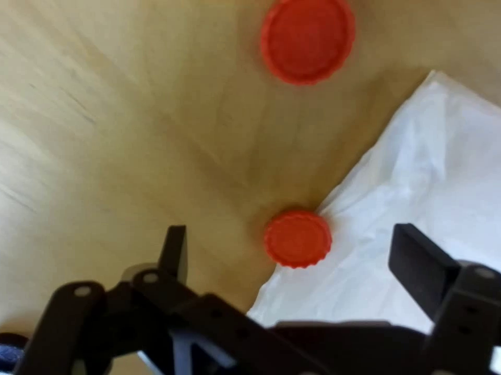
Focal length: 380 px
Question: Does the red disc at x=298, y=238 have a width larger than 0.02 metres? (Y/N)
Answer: Y.

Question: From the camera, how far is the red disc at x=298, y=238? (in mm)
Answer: 183 millimetres.

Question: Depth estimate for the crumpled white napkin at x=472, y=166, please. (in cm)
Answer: 17.1 centimetres.

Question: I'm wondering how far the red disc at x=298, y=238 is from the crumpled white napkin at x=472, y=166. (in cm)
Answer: 8.3 centimetres.

